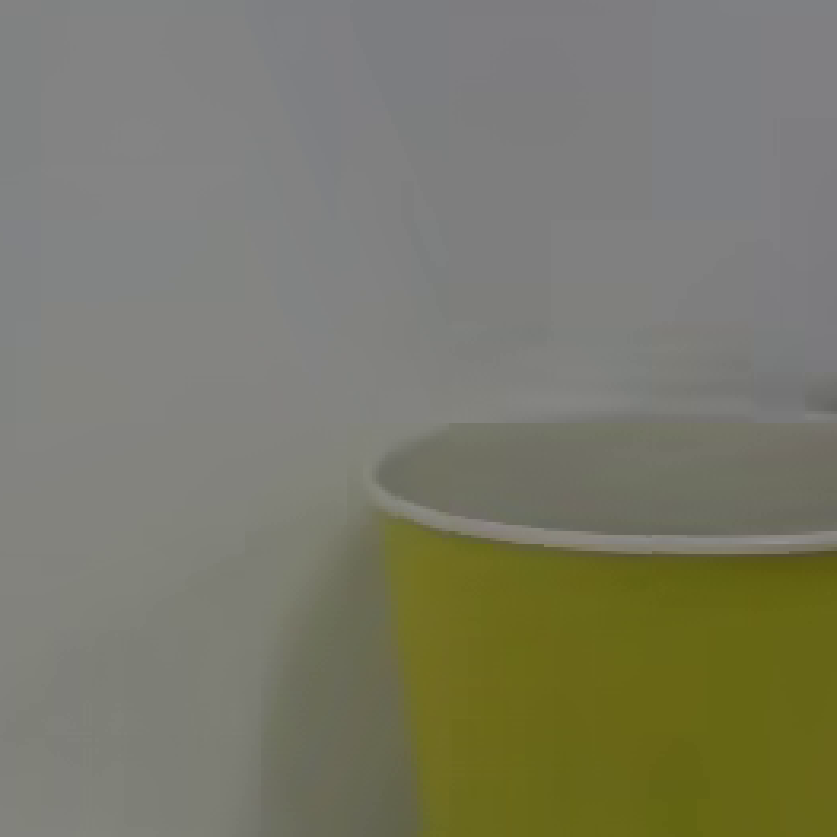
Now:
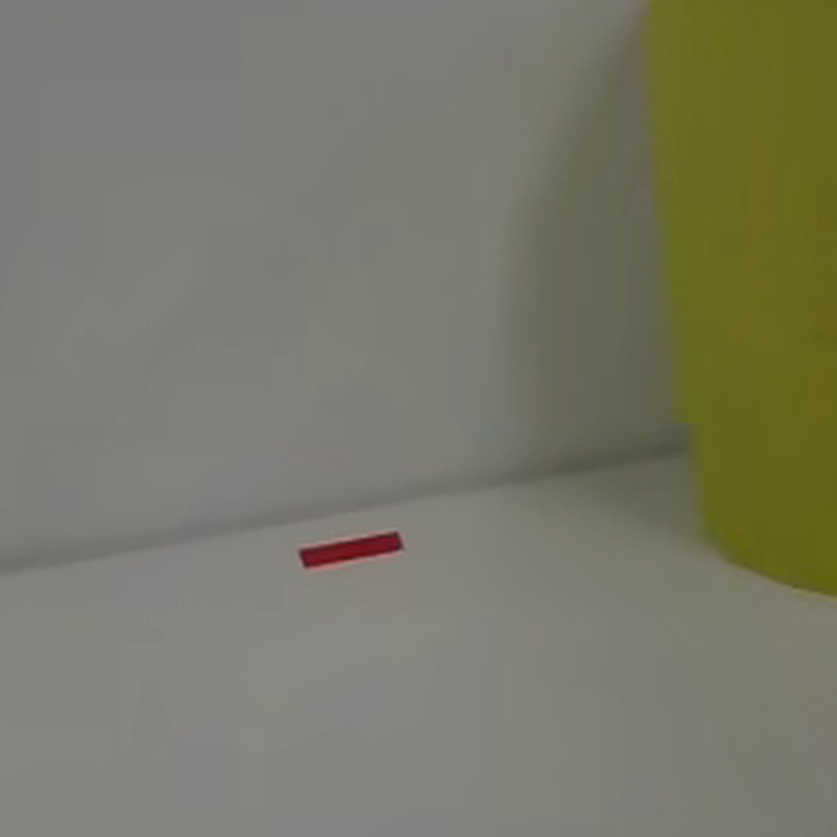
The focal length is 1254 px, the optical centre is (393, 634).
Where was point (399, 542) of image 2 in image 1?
out of view
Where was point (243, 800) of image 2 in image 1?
out of view
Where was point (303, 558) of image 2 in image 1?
out of view
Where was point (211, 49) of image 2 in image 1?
out of view
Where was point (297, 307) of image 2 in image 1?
out of view
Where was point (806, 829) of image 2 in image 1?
out of view
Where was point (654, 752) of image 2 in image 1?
out of view
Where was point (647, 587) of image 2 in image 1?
out of view
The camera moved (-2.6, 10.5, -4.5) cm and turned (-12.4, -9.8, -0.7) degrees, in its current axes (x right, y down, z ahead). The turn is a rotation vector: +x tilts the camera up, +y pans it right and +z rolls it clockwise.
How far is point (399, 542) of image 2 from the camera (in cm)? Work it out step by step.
Match in image 1: out of view, so can't triangulate
Depth by eye ≈ 56.6 cm
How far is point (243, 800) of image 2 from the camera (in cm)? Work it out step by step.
Match in image 1: out of view, so can't triangulate
Depth by eye ≈ 41.2 cm
